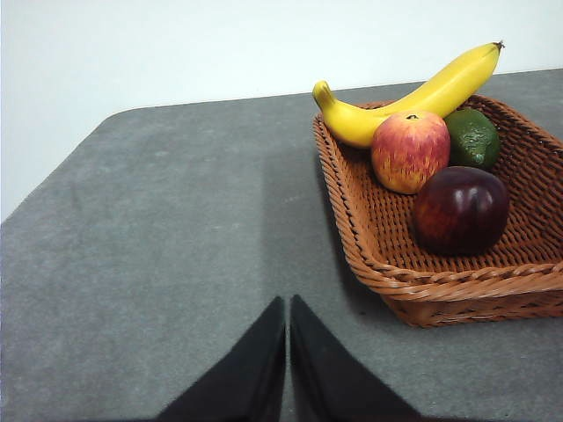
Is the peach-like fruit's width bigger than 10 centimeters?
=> no
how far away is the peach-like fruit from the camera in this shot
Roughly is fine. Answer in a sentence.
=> I'd say 34 centimeters.
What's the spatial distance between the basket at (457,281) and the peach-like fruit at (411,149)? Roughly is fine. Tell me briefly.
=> Just about 16 centimeters.
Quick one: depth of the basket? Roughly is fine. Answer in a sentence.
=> I'd say 21 centimeters.
